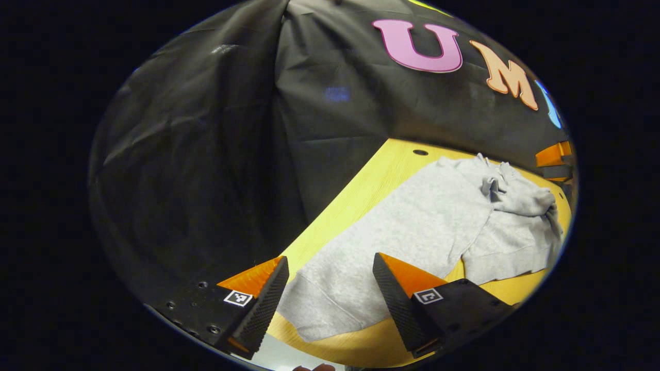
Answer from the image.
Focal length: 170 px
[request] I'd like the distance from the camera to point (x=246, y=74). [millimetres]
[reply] 317 mm
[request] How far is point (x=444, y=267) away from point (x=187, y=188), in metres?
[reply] 0.486 m
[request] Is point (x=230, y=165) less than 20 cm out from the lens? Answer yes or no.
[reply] No
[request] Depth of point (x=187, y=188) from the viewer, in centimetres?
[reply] 26.7 cm
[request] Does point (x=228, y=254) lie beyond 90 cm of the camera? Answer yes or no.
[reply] No
